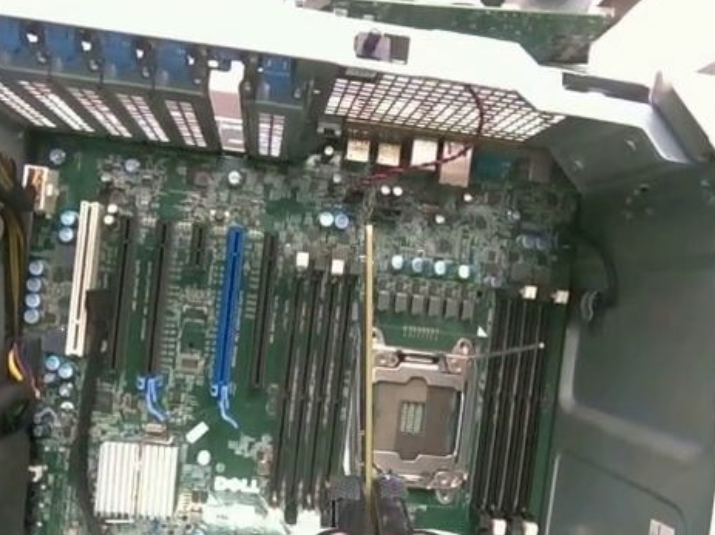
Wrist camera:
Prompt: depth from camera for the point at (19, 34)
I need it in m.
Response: About 0.22 m from the camera.

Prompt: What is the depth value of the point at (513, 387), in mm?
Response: 376 mm or so.

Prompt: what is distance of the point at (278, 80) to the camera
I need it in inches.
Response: Estimated at 10 in.

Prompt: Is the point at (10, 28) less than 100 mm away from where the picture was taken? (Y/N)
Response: N

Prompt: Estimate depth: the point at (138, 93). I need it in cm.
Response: The camera is 25 cm from the point at (138, 93).

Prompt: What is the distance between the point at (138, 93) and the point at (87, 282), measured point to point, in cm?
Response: About 12 cm apart.

